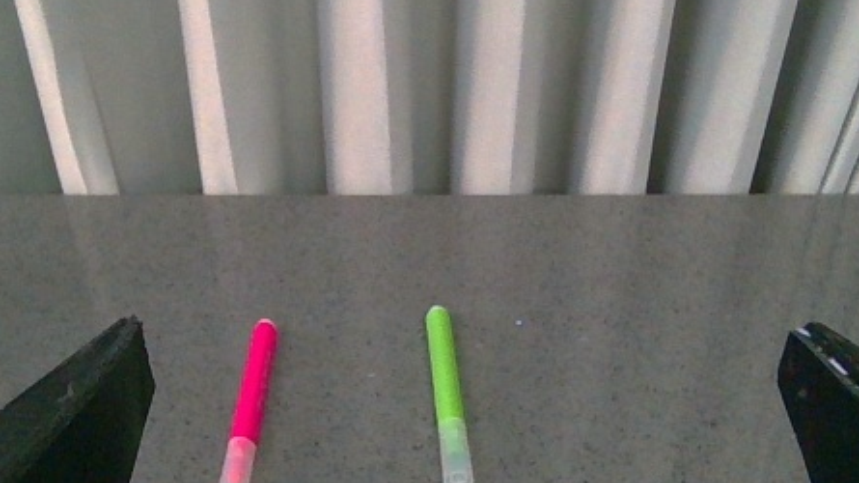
Q1. To have my jaws aim straight at the pink pen near (253, 398), which way in my camera view: up or down?
A1. down

Q2. pointing at the lime-green marker near (450, 412): required horizontal and vertical move
I need it in centimetres.
A2. 2.6 cm to the right, 26.5 cm down

Q3. Need the left-right offset of the pink pen near (253, 398) wrt the fingertips. I need it in centimetres.
A3. 8.7 cm to the left

